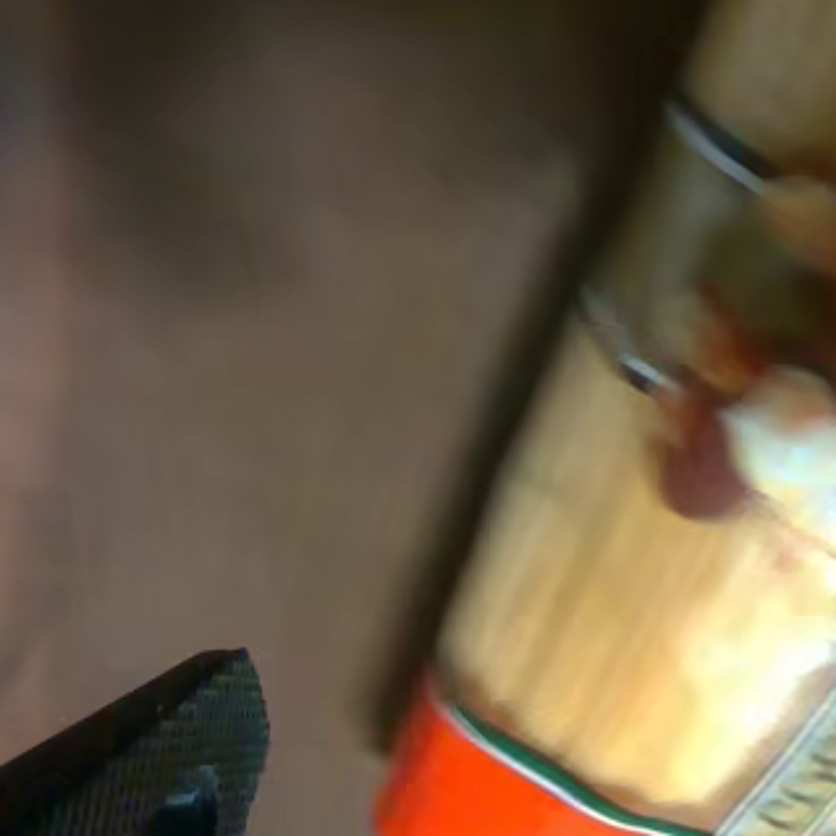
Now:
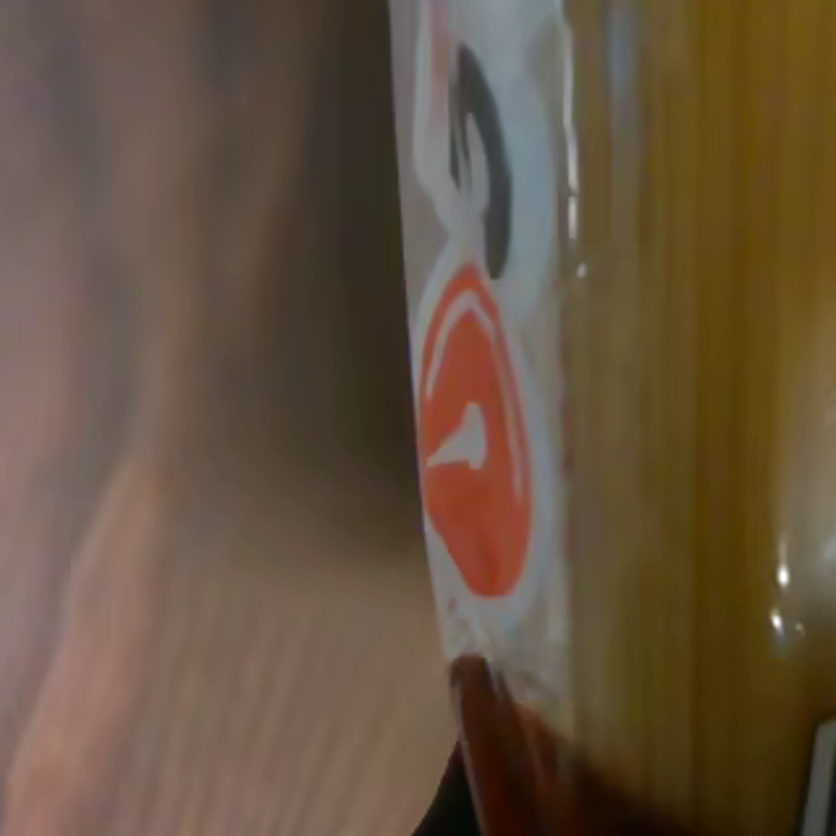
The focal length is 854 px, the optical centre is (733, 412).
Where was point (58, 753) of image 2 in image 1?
[2, 469]
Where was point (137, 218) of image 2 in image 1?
out of view
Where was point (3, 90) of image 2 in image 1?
out of view
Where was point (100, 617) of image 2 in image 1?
[20, 324]
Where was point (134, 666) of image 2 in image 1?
[67, 371]
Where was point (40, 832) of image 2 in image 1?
out of view
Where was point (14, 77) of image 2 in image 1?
out of view
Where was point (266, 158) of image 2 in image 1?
out of view
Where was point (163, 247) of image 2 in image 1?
out of view
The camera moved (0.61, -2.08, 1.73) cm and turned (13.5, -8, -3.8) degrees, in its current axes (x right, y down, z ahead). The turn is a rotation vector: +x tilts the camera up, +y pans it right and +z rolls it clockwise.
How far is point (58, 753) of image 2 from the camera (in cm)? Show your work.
Same point in image 1: (2, 469)
Lens distortion: too large to triangulate
Depth ≈ 15.2 cm
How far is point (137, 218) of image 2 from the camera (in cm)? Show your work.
Same point in image 1: out of view, so can't triangulate
Depth ≈ 11.5 cm
